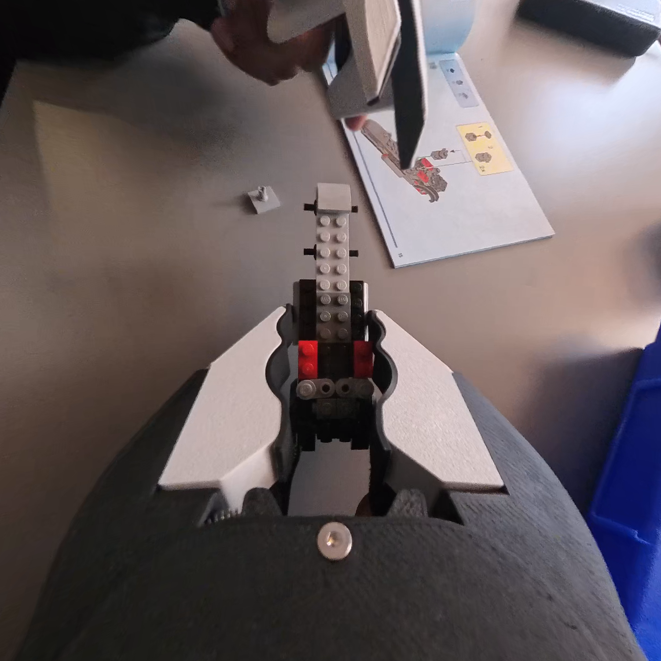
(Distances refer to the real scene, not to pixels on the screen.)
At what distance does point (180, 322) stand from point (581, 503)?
9.60 inches

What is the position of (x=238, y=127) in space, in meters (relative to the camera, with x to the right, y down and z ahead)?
(-0.068, -0.150, 0.224)

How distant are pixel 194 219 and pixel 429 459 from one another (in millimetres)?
197

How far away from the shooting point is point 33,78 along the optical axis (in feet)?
0.730

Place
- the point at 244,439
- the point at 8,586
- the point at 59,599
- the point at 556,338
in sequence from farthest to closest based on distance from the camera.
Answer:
the point at 556,338
the point at 8,586
the point at 244,439
the point at 59,599

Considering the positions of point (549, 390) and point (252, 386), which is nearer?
point (252, 386)

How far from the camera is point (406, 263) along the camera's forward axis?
7.66 inches

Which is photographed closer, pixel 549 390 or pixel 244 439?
pixel 244 439

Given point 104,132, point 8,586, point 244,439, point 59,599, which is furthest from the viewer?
point 104,132

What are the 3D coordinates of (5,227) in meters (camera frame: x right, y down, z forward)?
(-0.194, -0.062, 0.182)

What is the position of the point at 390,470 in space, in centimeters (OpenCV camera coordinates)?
(1.5, 3.5, 7.1)

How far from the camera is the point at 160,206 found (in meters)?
0.196

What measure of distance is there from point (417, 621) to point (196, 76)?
0.330 meters

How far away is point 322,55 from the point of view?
0.604ft

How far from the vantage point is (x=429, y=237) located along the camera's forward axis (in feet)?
0.666

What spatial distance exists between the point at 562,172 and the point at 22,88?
406mm

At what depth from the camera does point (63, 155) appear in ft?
0.665

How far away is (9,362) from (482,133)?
34.9 cm

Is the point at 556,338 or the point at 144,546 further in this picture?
the point at 556,338

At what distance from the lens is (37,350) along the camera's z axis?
160 millimetres

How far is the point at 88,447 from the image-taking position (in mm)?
147

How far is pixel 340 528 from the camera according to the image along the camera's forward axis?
2.04 inches

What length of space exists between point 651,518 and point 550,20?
42.8cm
